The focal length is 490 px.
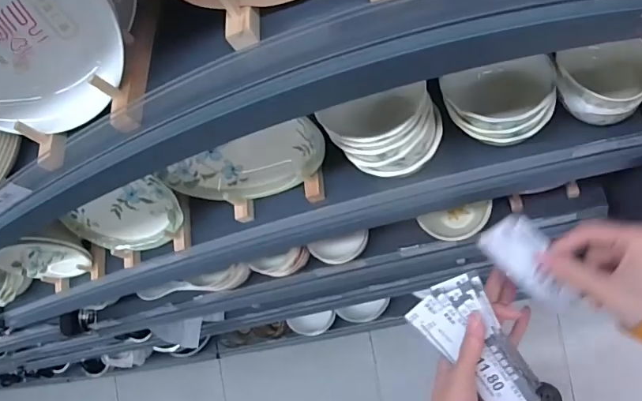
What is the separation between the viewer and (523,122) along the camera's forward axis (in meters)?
0.471

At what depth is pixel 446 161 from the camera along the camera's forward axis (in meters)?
0.553

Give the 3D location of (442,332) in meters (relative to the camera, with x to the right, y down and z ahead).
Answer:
(0.090, 0.100, 0.348)

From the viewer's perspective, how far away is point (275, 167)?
0.627 meters

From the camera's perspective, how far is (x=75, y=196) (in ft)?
1.378

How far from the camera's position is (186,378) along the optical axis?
67.11 inches

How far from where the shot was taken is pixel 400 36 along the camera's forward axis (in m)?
0.300

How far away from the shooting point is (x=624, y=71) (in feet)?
1.546

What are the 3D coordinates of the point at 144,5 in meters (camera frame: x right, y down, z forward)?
(-0.167, -0.177, 0.394)

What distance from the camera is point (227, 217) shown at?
2.183 ft

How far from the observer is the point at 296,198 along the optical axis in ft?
2.076
